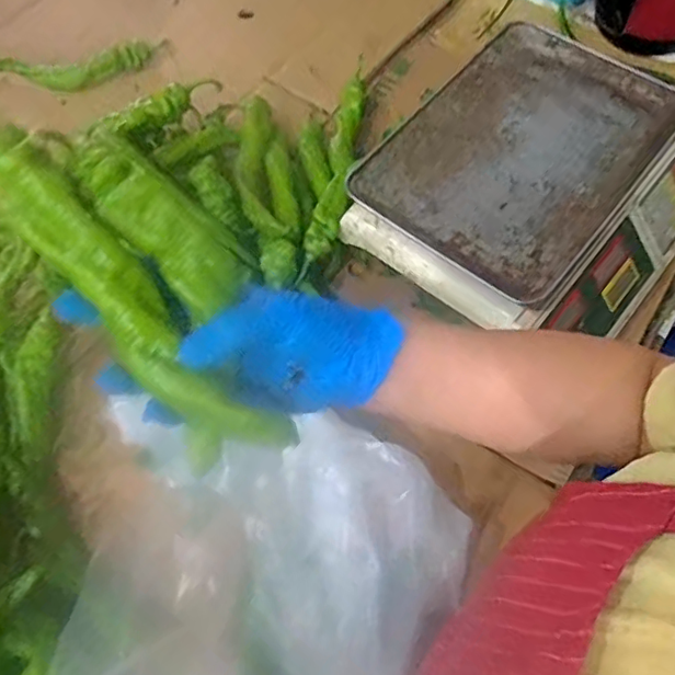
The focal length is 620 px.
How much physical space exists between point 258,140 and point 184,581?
48.4 centimetres

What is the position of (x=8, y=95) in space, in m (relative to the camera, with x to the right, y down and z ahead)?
(-0.424, -0.314, 0.858)

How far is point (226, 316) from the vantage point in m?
0.358

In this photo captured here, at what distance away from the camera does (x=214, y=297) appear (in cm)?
35.3

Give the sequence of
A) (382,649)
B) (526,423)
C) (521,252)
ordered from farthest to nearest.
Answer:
(521,252) → (382,649) → (526,423)

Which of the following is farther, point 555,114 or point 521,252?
point 555,114

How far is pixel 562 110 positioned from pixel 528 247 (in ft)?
0.622

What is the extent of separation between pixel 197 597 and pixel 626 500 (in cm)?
37.1

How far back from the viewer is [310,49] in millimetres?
871

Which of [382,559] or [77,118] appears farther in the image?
[77,118]

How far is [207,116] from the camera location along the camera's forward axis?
2.599ft

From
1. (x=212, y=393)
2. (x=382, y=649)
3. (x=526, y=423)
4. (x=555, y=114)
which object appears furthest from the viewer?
(x=555, y=114)

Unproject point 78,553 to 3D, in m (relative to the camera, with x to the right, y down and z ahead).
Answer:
(-0.229, 0.194, 0.580)

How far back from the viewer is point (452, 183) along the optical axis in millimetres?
638

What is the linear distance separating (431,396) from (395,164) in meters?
0.336

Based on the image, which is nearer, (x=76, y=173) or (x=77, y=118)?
(x=76, y=173)

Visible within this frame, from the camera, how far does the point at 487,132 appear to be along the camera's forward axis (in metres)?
0.662

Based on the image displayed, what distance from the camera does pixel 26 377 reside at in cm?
63.5

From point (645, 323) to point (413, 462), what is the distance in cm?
31.8

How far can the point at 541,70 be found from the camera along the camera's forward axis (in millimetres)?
692

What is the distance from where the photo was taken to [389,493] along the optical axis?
524mm

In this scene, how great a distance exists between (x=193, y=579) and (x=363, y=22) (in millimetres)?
742

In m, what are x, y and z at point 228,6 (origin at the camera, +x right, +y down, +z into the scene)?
(-0.158, -0.493, 0.951)
